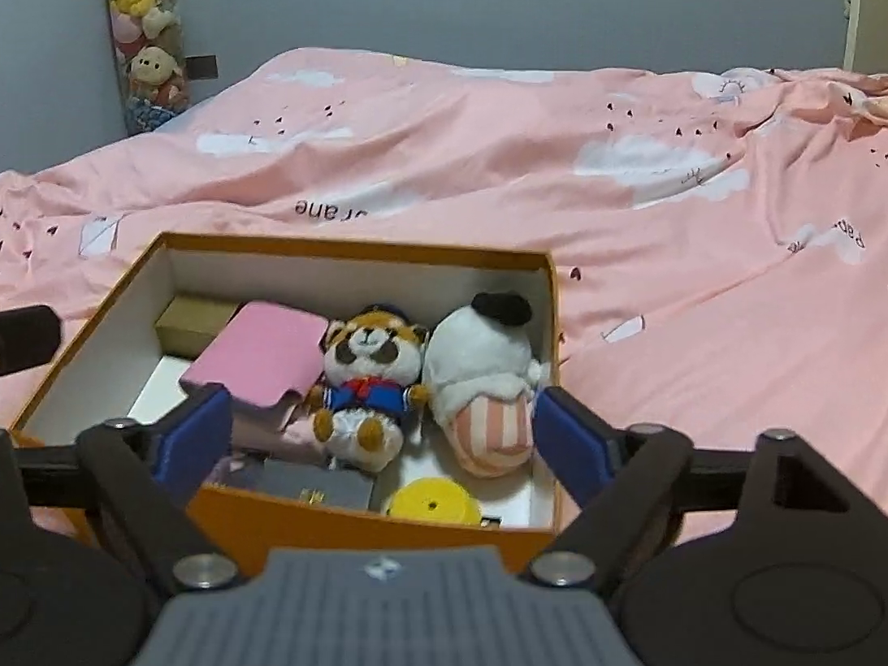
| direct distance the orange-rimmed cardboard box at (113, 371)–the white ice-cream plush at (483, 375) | 256 millimetres |
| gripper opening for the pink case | 81 millimetres |
